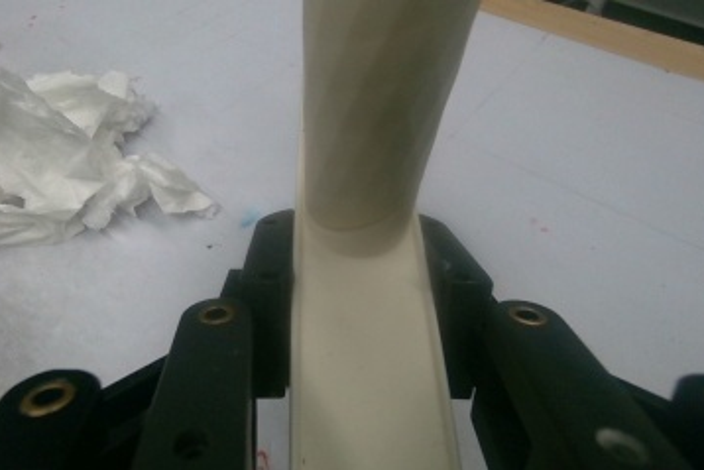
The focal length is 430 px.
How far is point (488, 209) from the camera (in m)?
0.211
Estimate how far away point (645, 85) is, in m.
0.276
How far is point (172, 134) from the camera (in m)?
0.245
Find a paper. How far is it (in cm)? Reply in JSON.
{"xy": [16, 150], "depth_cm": 18.5}
